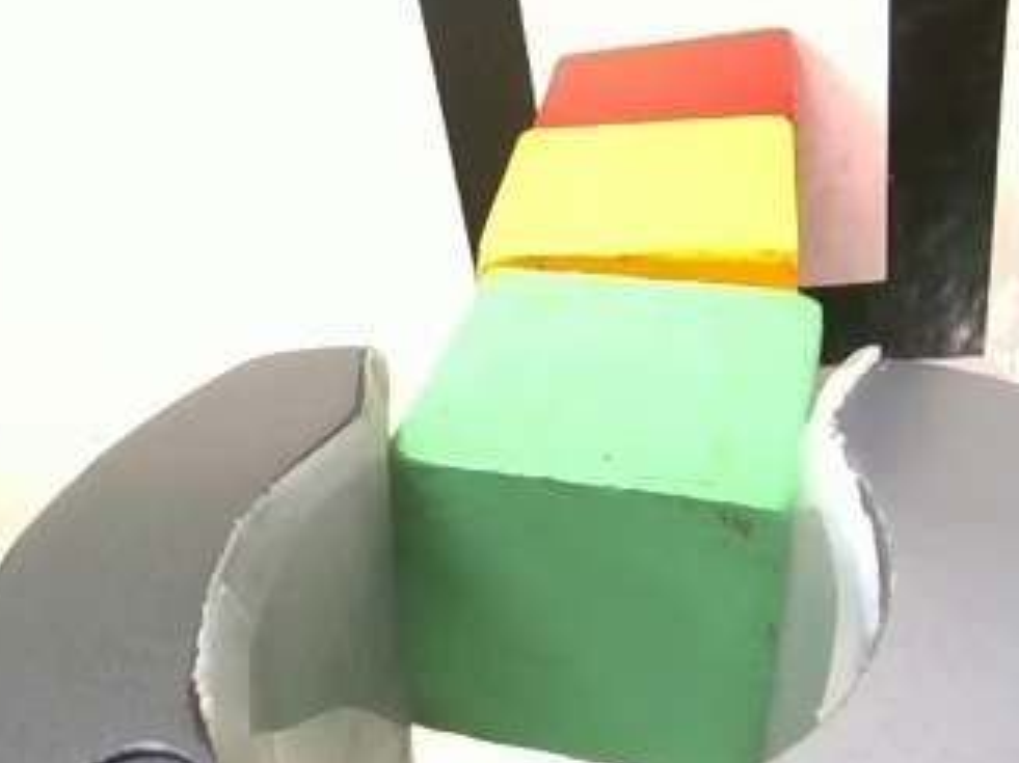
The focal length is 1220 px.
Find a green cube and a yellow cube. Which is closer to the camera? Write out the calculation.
Green cube: pixel (618, 590), depth: about 11.0 cm
Yellow cube: pixel (693, 200), depth: about 16.0 cm
Depths: 11.0 < 16.0
Closer to the camera: green cube
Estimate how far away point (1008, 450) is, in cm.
8.7
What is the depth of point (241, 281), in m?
0.265
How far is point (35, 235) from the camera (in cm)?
27.0
